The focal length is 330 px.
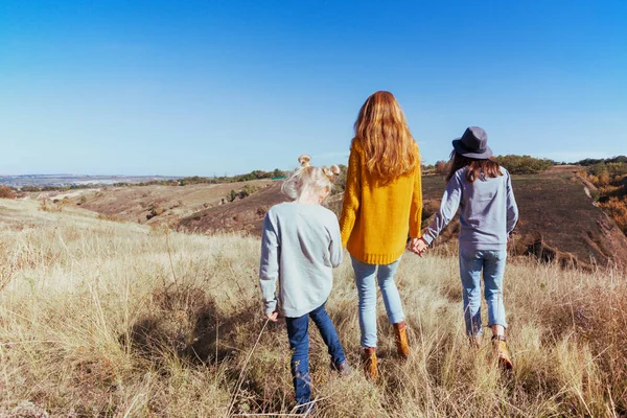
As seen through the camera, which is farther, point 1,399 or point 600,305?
point 600,305

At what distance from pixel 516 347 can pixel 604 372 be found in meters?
0.54

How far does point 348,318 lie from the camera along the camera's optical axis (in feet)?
10.9

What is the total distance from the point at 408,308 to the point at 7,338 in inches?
144

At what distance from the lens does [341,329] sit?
10.3ft

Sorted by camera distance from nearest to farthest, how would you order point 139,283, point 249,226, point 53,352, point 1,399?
1. point 1,399
2. point 53,352
3. point 139,283
4. point 249,226

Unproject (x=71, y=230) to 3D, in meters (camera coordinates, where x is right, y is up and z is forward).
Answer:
(-6.45, -0.57, 8.91)

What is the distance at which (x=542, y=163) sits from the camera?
13000mm

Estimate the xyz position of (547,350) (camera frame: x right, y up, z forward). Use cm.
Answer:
(175, -106, 251)

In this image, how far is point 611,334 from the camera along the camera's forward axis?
8.22ft

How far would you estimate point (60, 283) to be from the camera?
366 cm

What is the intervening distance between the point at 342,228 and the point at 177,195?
2631 centimetres

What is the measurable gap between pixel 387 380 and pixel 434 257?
5.03 m

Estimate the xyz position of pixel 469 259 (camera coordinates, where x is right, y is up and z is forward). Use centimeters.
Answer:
(128, -41, 273)

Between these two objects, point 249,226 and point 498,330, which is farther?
point 249,226

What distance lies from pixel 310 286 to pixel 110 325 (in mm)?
1995

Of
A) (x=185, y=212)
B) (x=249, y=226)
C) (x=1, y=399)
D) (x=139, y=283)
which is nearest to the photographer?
(x=1, y=399)

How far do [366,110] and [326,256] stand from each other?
1.13 m

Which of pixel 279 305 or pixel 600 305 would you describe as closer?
pixel 279 305

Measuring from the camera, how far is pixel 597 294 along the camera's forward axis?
123 inches

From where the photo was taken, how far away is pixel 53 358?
253 cm

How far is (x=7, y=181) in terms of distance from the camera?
70062 mm

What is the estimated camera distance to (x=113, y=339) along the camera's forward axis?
2791 mm
